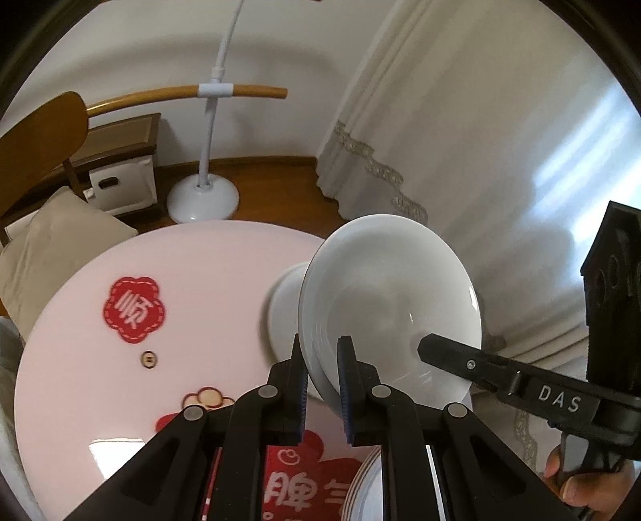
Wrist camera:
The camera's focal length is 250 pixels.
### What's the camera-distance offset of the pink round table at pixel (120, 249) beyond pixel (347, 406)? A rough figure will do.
About 164 mm

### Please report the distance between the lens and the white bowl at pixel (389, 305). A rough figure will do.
About 166 mm

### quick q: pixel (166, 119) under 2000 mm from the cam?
Yes

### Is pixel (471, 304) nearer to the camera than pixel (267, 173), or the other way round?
Pixel (471, 304)

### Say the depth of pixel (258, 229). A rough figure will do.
About 328 mm

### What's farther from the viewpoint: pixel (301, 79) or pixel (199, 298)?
Pixel (301, 79)

